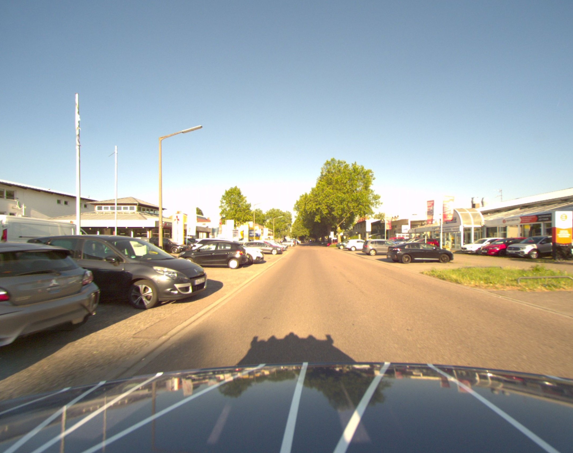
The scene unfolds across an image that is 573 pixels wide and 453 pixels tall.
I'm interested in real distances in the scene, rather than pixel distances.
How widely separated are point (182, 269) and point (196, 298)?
0.83m

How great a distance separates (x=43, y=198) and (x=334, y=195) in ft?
141

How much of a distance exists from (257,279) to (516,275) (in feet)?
33.5

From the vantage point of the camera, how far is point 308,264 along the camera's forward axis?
15057 mm

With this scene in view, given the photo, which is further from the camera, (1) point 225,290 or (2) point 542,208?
(2) point 542,208

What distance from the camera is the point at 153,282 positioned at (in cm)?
541

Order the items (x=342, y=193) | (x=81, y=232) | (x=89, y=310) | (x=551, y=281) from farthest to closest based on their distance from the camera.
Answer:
1. (x=342, y=193)
2. (x=81, y=232)
3. (x=551, y=281)
4. (x=89, y=310)

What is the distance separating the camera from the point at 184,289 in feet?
18.8

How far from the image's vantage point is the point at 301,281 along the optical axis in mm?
9390

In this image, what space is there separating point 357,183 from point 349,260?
35.1 meters

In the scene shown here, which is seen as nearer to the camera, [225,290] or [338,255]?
[225,290]

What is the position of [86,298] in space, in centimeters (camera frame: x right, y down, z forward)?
(-321, 118, 414)

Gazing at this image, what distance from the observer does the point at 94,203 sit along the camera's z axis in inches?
1421

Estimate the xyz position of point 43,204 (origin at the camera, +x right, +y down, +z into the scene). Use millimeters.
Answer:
(-32155, -2755, 35452)

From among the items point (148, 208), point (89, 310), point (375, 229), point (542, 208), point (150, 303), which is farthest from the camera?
point (375, 229)

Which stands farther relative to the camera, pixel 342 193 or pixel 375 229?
pixel 375 229

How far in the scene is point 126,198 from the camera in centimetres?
3783

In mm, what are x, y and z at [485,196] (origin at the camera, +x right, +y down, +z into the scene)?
(36289, -5539, 41554)

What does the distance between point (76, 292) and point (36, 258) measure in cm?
69

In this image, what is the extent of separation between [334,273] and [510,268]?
823cm

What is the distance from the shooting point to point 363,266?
13.3 metres

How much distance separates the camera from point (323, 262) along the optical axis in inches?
622

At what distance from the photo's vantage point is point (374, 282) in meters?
8.20
